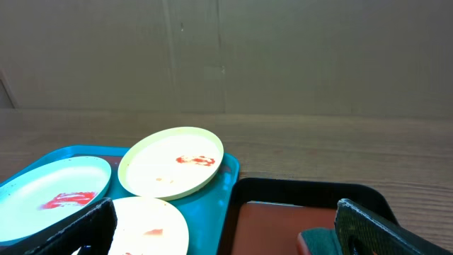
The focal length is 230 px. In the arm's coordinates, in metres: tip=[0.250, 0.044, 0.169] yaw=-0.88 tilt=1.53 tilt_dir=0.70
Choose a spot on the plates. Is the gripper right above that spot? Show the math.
Plates: at (170, 166)
Going straight down, the gripper lands: below the picture
Offset right in the picture ≈ -0.113 m
Offset up in the picture ≈ 0.266 m
Picture right, in the arm's axes = (cos(yaw), sin(yaw)) = (cos(-0.88), sin(-0.88)) = (0.637, -0.771)
Picture up, in the arm's axes = (-sin(yaw), cos(yaw)) = (0.771, 0.637)
Move = offset right × picture right + offset up × picture up = -0.113 × (0.637, -0.771) + 0.266 × (0.771, 0.637) = (0.133, 0.257) m
Target = tip + move = (0.250, 0.044) + (0.133, 0.257) = (0.383, 0.301) m
Distance to move = √(0.133² + 0.257²) = 0.289 m
Lined up (within 0.02 m)? 0.289 ≥ 0.02, so no
